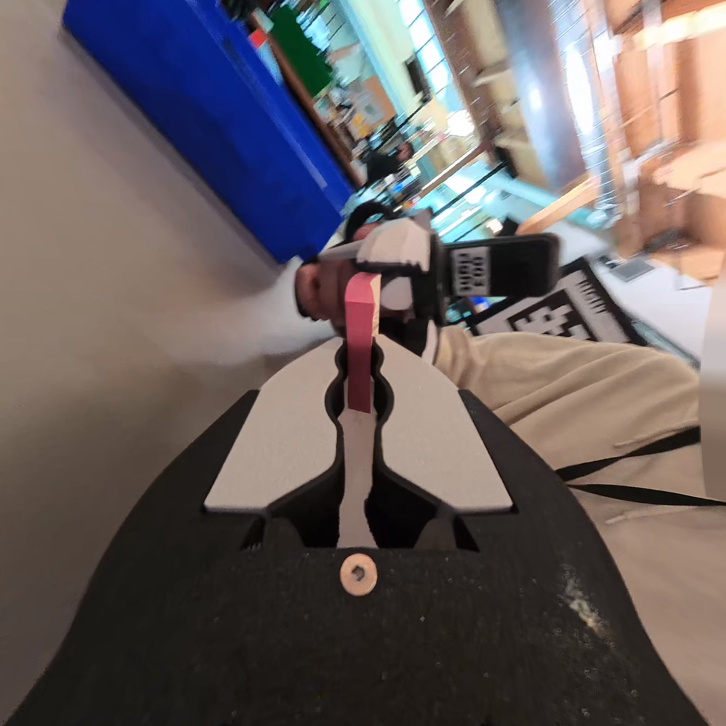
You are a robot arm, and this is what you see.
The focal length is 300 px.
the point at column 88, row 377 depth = 14.9 cm.
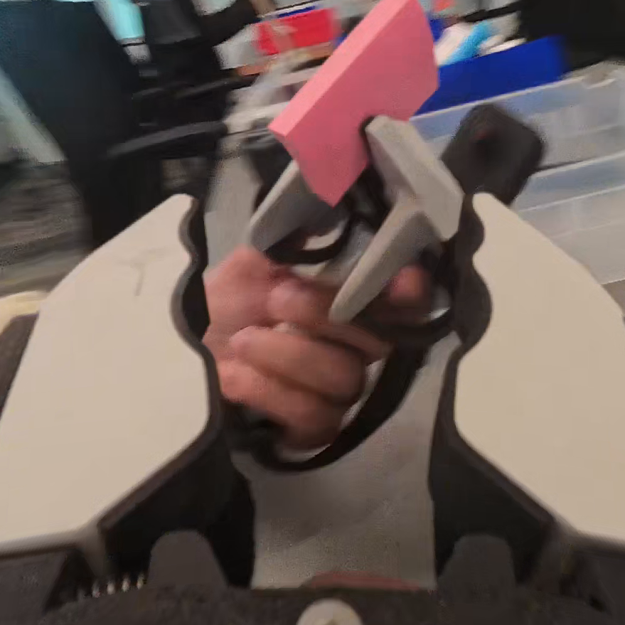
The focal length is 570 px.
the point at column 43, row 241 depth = 311.7 cm.
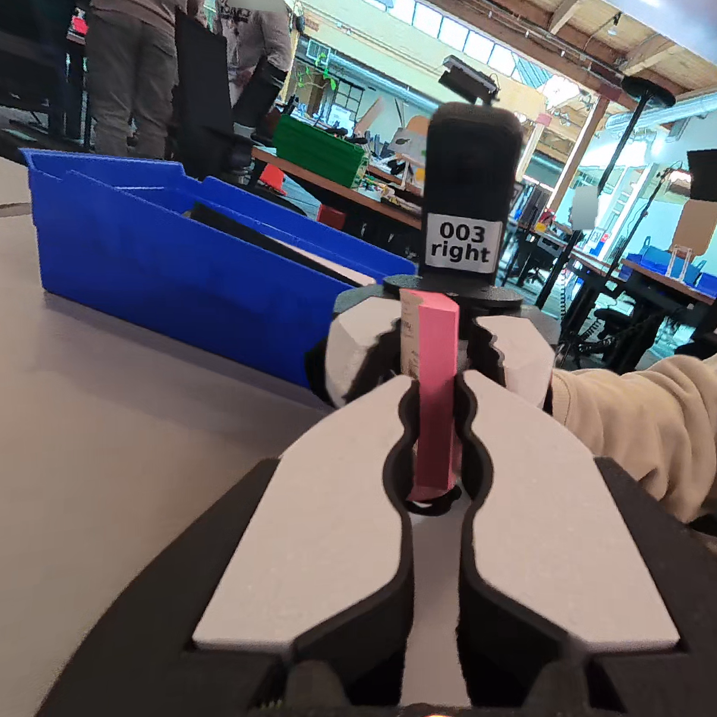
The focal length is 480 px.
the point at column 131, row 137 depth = 272.6 cm.
